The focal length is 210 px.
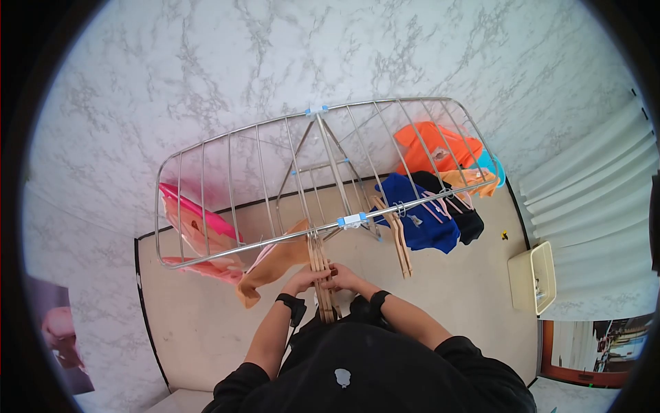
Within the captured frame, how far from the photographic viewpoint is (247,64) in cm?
46.7

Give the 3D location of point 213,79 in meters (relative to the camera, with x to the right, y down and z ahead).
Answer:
(-0.421, -0.458, 0.466)

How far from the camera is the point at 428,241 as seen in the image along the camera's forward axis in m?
1.02

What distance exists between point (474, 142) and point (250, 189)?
1368 millimetres

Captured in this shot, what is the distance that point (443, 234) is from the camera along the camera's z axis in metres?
0.91

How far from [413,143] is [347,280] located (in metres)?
0.89

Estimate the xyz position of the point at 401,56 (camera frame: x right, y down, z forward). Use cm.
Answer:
(20.5, -59.7, 56.9)

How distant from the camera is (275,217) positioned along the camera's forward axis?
4.751ft

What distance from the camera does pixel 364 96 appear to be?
2.495 ft

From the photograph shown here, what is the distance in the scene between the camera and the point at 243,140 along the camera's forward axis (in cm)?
81.8

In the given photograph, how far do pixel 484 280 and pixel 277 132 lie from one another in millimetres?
2016

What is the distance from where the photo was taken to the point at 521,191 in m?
1.60

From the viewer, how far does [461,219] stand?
3.000 ft

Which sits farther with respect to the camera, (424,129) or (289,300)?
(424,129)

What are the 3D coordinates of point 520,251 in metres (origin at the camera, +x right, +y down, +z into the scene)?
(1.922, 0.316, 1.709)

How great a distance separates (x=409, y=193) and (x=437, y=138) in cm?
46.1

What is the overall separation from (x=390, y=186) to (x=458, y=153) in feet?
2.04

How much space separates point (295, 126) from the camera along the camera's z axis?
835 millimetres

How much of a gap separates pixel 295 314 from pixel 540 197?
2.24 metres

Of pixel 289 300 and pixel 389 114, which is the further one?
pixel 389 114
